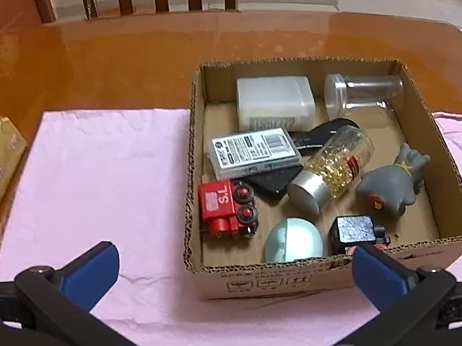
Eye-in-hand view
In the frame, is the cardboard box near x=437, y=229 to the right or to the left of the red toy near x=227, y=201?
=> Right
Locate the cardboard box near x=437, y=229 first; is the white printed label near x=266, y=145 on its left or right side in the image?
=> Left
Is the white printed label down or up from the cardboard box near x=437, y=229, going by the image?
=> Up
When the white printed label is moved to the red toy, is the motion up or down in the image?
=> Down
